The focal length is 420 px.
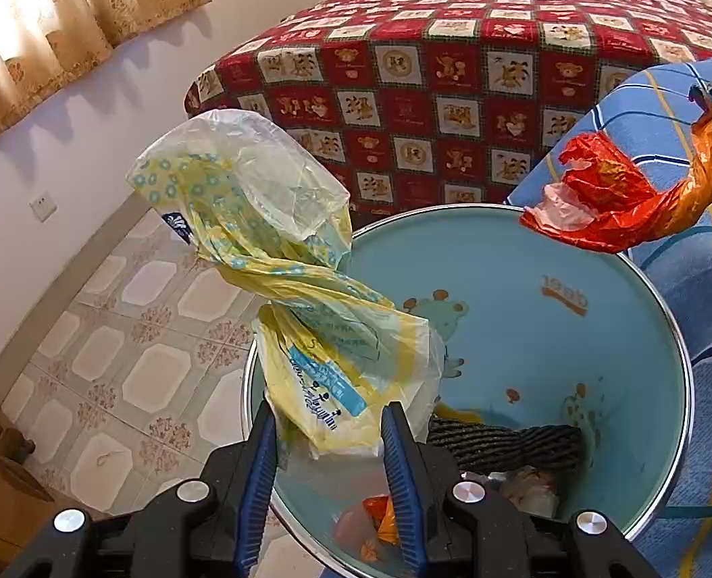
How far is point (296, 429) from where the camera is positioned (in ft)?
0.366

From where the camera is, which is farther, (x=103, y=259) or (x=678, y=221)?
(x=103, y=259)

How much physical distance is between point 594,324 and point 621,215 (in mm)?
116

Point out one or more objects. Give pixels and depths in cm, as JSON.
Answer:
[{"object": "bin", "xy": [620, 341], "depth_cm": 21.3}, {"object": "bag", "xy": [323, 341], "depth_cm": 13.8}, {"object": "dark striped rag", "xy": [505, 442], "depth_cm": 29.2}]

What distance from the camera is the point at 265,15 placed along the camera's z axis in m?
2.117

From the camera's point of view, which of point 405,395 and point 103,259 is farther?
point 103,259

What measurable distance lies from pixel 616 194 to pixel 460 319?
187 mm

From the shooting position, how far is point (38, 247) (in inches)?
47.11

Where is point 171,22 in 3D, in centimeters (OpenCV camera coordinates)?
(-83.8, -127.8, 153.2)

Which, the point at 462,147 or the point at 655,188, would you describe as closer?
the point at 655,188

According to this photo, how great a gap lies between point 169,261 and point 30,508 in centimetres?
105.4

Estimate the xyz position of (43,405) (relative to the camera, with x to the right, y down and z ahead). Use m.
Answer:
(-0.988, 0.359, 1.010)

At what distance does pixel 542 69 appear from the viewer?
57.5 centimetres

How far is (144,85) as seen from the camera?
4.935ft

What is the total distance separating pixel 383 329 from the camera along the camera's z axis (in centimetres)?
13.8

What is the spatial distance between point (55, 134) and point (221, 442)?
4.183 feet

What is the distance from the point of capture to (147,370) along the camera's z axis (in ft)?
3.383

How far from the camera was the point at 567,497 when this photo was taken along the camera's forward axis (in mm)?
257
